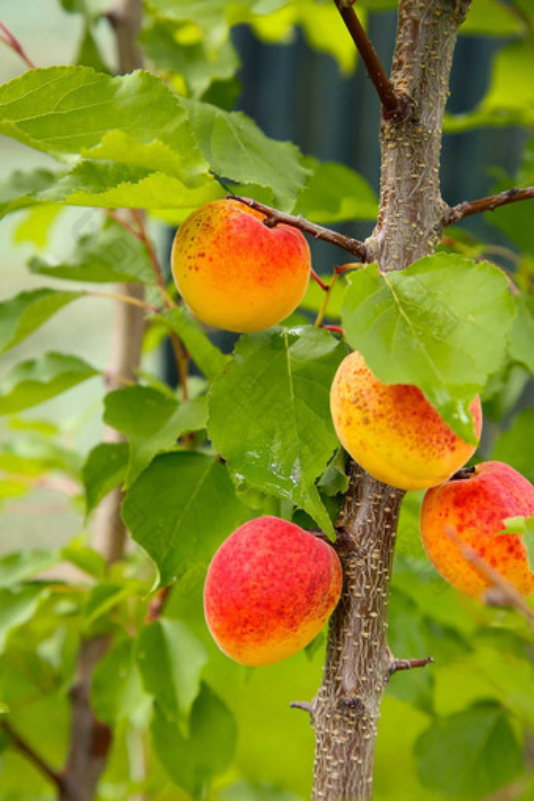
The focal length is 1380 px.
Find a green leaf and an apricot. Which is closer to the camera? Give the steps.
Green leaf: pixel (278, 413), depth ≈ 45.5 cm
Apricot: pixel (395, 429), depth ≈ 41.2 cm
Compare the depths: 41.2 < 45.5
Answer: apricot
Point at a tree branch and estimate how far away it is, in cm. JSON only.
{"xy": [305, 226], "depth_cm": 43.6}
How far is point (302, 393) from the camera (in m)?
0.46
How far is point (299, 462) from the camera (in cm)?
44.1
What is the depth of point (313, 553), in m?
0.45
